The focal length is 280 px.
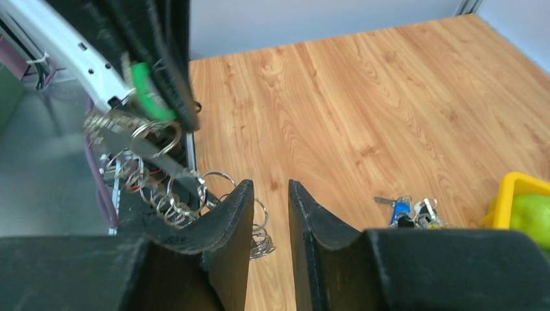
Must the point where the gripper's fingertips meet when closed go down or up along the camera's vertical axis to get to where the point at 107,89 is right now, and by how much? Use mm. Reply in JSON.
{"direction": "up", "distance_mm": 93}

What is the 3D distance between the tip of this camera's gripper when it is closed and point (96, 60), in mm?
287

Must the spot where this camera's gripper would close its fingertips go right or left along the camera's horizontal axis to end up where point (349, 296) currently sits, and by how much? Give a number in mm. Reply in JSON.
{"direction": "right", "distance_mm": 19}

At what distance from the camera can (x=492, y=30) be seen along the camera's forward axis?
0.65 metres

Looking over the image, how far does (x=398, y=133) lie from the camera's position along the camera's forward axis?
484 millimetres

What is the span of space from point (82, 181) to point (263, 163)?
29.2cm

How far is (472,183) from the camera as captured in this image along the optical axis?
16.76 inches

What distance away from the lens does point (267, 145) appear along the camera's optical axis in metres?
0.48

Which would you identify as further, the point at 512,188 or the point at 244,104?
the point at 244,104

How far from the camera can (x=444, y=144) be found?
1.535 feet

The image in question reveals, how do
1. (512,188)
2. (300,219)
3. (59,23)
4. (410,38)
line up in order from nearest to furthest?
(300,219) < (59,23) < (512,188) < (410,38)

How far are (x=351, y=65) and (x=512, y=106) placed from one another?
30.6 cm

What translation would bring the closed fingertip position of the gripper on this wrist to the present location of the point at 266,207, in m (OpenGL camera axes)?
(-0.003, -0.061, -0.265)

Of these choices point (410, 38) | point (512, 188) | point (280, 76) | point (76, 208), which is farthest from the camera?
point (410, 38)

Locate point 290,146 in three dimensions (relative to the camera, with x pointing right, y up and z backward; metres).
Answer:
(0.032, 0.013, -0.475)

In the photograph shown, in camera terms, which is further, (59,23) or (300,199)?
(59,23)

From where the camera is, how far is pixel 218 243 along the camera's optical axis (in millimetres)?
68

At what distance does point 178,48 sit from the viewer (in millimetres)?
137

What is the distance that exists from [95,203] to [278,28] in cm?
52.1

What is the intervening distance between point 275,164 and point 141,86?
1.171 ft

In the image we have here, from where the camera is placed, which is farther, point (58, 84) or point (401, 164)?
point (58, 84)

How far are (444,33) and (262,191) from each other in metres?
0.58

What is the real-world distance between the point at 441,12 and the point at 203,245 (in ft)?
2.90

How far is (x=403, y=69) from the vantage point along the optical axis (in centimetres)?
57.7

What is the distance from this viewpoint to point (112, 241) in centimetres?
3.4

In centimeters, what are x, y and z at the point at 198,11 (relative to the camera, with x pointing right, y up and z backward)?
(-15.6, 29.9, -58.3)

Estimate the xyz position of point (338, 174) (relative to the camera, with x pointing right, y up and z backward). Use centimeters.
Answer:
(10.5, -3.3, -44.2)
